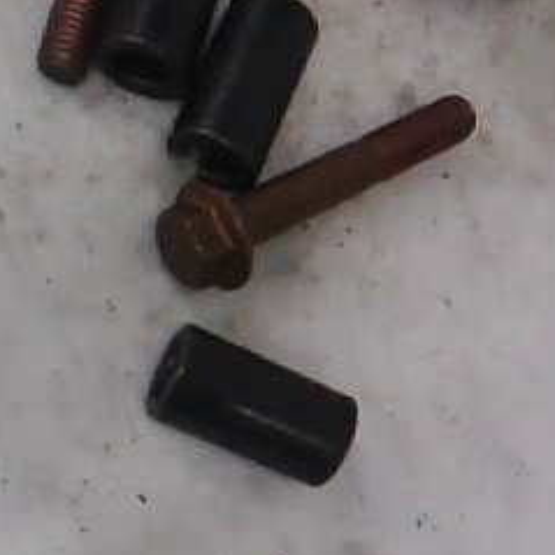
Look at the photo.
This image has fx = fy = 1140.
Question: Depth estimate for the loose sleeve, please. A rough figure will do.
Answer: approx. 19 centimetres

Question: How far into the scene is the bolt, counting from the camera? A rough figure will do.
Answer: approx. 21 centimetres

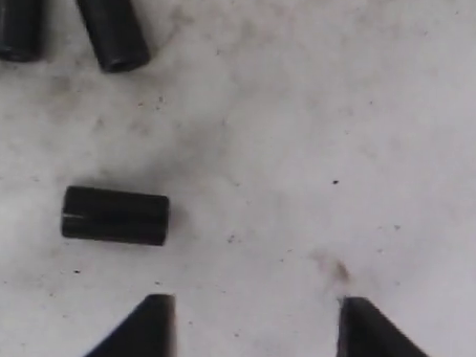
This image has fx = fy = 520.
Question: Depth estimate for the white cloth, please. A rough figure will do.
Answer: approx. 22 centimetres

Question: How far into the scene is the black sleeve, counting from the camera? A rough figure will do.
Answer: approx. 17 centimetres

